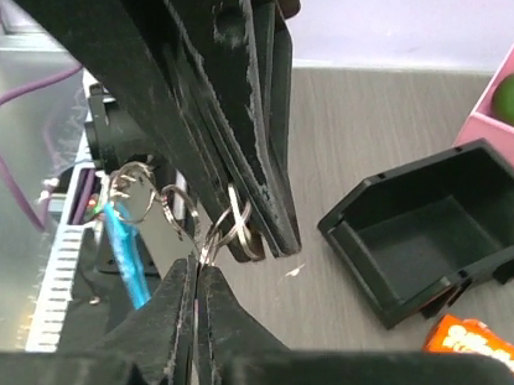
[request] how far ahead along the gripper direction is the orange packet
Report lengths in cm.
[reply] roughly 10.3 cm
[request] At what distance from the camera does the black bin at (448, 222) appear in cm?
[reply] roughly 50.3 cm
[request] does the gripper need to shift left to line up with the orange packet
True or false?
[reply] false
